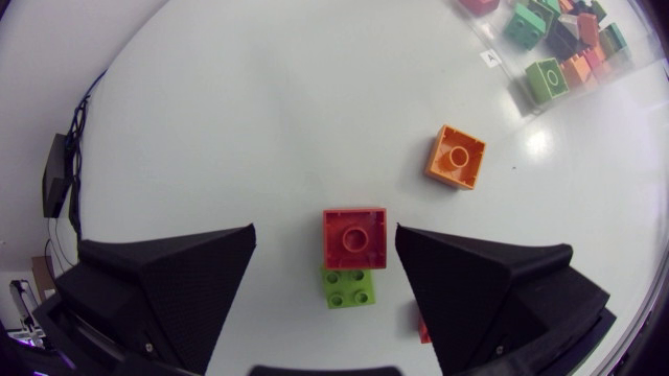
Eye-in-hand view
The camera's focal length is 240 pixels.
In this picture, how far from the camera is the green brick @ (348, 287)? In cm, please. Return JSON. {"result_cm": 13.4}
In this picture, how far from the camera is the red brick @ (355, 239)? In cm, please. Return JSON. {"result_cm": 11.8}
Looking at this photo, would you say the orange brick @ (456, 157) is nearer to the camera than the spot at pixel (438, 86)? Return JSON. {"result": true}
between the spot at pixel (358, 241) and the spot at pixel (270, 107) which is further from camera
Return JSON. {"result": "spot at pixel (270, 107)"}
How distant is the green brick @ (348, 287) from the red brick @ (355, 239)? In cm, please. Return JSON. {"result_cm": 4.1}
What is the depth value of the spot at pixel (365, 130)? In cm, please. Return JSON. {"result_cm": 16.3}
